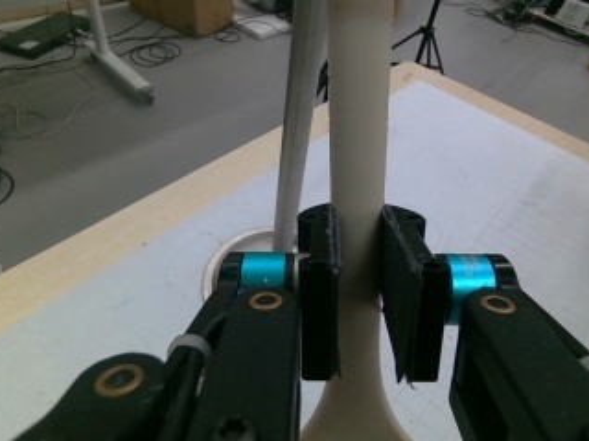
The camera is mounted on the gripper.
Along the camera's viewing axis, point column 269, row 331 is 6 cm out.
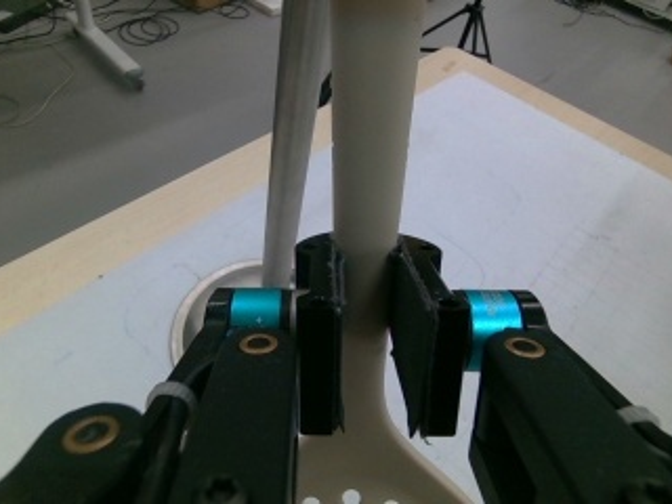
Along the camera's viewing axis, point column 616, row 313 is 44 cm out.
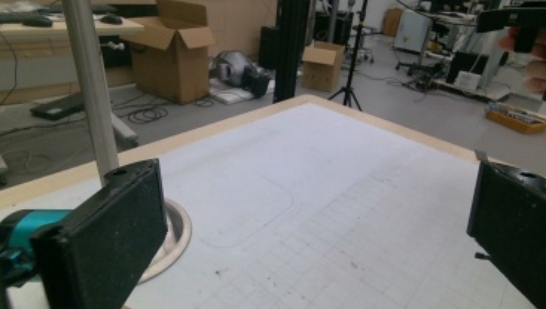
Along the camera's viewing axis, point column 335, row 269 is 34 cm out.
